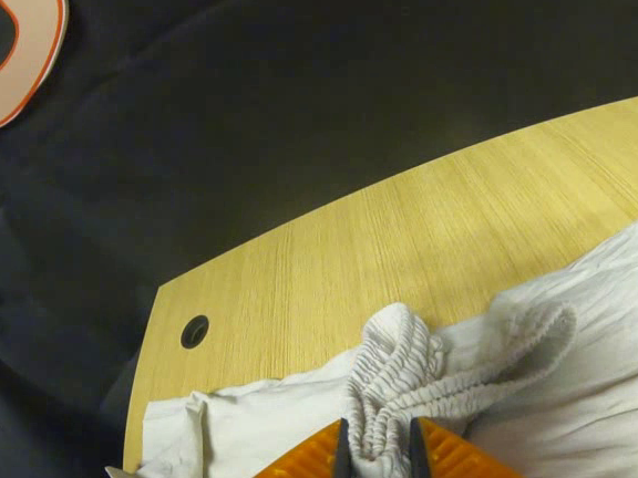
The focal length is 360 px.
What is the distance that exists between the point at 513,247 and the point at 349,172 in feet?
0.766

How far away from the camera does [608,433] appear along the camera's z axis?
0.376 ft

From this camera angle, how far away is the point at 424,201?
0.401 meters

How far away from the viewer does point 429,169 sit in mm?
439

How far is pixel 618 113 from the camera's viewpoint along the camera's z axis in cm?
33.1

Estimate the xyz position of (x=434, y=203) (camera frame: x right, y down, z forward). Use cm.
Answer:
(13.1, -4.9, 39.1)

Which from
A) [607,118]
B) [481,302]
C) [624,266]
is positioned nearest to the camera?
[624,266]

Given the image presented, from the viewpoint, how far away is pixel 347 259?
39.9 centimetres

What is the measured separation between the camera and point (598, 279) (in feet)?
0.617

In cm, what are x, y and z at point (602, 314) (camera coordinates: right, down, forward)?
(18.1, 5.2, 17.0)

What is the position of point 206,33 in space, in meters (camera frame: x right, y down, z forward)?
(-0.118, -0.230, 0.283)

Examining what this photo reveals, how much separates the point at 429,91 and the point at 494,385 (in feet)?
1.156

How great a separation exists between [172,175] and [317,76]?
0.209m

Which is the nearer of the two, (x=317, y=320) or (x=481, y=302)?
(x=481, y=302)

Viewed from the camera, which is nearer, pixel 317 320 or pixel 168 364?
pixel 317 320

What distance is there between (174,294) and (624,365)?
0.595 m

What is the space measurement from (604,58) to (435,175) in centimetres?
31.5

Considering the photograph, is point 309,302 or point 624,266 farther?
point 309,302

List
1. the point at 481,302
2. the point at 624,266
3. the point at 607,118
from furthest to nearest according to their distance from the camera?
the point at 607,118, the point at 481,302, the point at 624,266

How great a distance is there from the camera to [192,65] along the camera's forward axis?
30.6cm

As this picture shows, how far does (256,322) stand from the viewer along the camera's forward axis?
404 mm

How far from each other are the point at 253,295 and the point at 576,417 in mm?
383

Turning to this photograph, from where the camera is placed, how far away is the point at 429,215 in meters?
0.381
